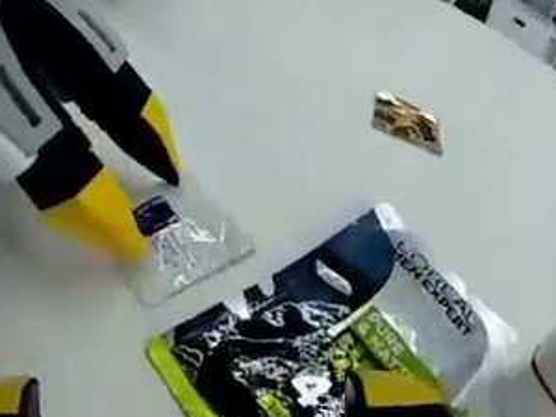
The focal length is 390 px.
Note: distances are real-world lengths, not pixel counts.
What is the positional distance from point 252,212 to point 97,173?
96mm

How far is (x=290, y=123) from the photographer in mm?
286

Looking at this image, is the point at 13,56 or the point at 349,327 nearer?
the point at 13,56

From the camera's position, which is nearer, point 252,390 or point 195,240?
point 252,390

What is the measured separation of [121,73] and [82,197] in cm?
6.9

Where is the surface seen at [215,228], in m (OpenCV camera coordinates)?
(-0.032, 0.011, 0.201)

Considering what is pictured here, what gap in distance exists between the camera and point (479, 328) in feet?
0.61

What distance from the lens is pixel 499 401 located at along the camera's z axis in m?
0.16

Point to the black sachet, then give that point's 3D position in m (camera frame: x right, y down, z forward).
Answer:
(317, 366), at (0.019, 0.066, 0.155)

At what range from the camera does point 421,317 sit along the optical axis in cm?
18.3

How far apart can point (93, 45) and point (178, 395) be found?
15.5cm

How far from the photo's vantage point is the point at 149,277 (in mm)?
171

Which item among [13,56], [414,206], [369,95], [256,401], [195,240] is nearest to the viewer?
[13,56]

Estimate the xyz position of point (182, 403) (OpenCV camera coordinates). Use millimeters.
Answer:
(-34, 75, 134)

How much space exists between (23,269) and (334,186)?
18.5 centimetres

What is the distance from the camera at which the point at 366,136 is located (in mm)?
296

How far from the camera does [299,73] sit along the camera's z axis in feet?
1.16

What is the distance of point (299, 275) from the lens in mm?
187
